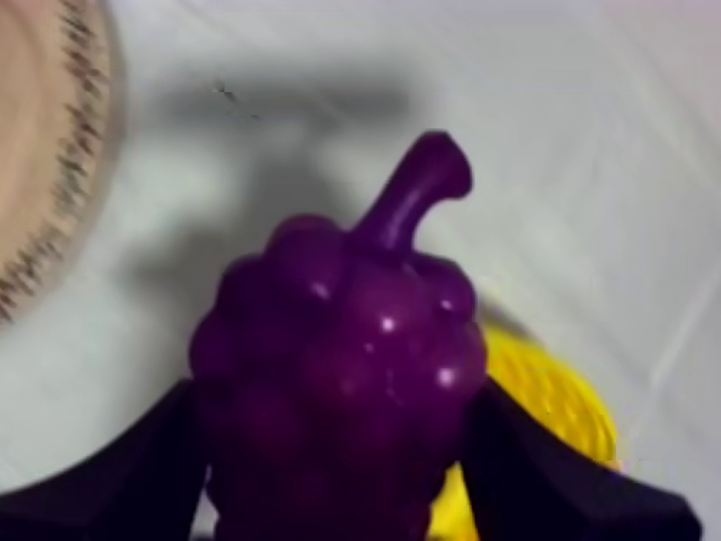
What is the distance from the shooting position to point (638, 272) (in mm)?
397

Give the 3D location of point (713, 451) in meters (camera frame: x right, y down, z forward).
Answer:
(0.339, 0.173, 0.439)

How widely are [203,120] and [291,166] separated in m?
0.061

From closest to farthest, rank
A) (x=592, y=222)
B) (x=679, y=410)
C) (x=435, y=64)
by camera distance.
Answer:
(x=435, y=64) → (x=592, y=222) → (x=679, y=410)

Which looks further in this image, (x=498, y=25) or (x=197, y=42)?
(x=498, y=25)

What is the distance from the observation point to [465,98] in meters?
0.356

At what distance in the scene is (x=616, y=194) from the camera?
38.7 centimetres

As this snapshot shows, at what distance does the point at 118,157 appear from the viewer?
1.018 feet

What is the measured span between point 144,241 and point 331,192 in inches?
4.64

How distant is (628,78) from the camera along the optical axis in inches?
15.12

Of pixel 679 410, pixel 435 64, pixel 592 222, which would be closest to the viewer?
pixel 435 64

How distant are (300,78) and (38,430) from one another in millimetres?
282

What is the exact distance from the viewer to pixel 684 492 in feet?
1.426

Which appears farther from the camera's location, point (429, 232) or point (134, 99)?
point (429, 232)

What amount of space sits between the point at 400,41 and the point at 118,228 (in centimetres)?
21.4

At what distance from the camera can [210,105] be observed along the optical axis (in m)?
0.321

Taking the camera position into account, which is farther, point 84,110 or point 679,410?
point 679,410

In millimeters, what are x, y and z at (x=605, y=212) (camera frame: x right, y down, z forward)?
(181, -43, 385)

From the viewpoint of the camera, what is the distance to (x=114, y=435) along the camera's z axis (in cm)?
31.7

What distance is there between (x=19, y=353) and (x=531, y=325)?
1.124 ft

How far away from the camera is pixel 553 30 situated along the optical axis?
1.206 ft

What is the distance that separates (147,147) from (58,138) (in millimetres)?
57

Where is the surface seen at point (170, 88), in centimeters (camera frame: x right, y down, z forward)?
(-11.6, -11.1, 31.5)
